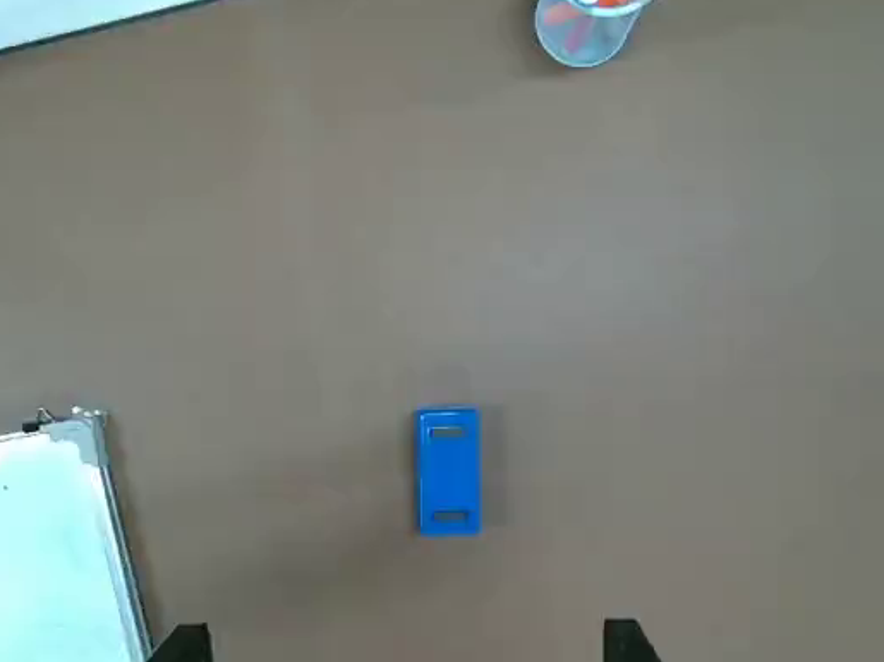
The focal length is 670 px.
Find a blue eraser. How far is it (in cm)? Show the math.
Position in the image: (450, 470)
Opposite edges: (446, 407), (449, 535)
Span in the image = √((449 - 446)² + (535 - 407)²) = 128 px
True span ≈ 11.1 cm
Depth = focal length × true span / span in the image = 670 × 11.1 / 128 = 58.1 cm
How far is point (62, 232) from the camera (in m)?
0.593
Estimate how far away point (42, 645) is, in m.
0.608
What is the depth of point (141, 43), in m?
0.580
